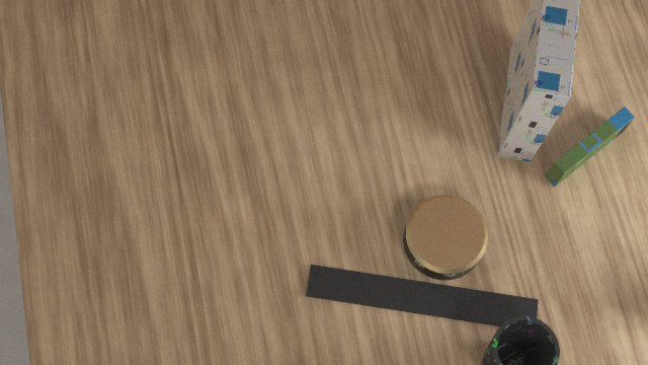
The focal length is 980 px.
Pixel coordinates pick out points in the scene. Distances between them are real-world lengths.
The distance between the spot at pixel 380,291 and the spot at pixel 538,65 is 280 mm.
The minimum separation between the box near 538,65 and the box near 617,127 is 22 mm.
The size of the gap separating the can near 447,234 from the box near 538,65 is 74 mm.
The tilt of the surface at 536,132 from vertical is 0 deg.
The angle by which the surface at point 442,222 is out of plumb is 90 deg.
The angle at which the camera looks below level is 70 deg.
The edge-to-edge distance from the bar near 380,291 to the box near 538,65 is 152 mm.
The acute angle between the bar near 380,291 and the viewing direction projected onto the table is 85 deg.
